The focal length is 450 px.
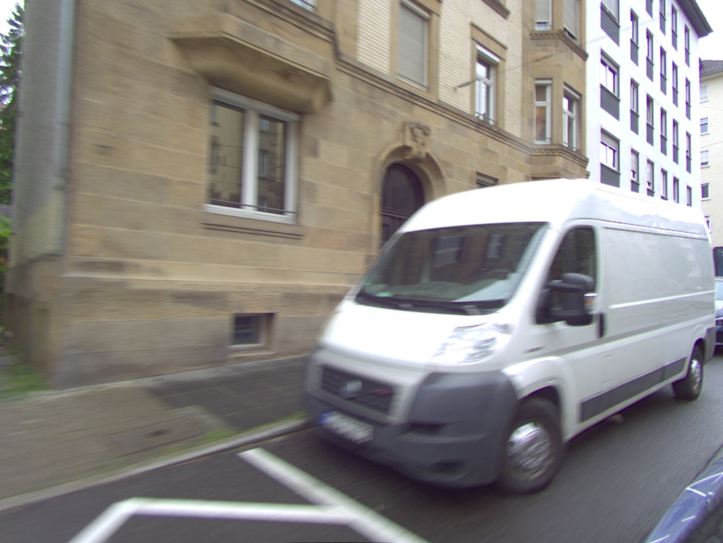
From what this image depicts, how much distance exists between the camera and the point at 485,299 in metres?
3.49

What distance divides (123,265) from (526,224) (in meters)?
4.91

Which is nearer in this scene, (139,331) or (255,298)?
(139,331)

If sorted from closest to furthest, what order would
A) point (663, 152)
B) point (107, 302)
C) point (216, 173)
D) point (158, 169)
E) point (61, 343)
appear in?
point (61, 343) < point (107, 302) < point (158, 169) < point (216, 173) < point (663, 152)

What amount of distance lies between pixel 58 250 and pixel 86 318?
1133mm

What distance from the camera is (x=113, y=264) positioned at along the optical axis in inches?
223

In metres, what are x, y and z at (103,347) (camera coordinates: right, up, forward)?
(-3.26, -0.92, 5.53)

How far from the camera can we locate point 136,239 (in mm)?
5866

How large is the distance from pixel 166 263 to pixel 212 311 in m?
0.93

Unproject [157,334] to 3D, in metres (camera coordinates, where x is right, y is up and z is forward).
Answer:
(-2.78, -0.82, 5.99)

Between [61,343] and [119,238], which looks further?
[119,238]

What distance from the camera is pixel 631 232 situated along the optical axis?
4.45 meters

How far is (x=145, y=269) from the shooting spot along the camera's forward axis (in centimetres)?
594

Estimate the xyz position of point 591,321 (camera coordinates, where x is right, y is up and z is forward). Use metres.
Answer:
(1.87, -0.39, 3.75)

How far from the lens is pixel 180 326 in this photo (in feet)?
20.4

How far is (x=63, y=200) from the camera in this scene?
18.9 ft

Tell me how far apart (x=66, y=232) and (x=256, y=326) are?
3.11 metres

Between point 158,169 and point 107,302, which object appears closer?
point 107,302

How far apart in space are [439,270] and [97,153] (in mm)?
4527

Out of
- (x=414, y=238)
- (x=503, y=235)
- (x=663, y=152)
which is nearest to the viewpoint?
(x=503, y=235)

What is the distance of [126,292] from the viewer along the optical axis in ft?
18.8

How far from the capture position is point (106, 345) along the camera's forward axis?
556cm

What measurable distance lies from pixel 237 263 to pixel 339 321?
3337mm
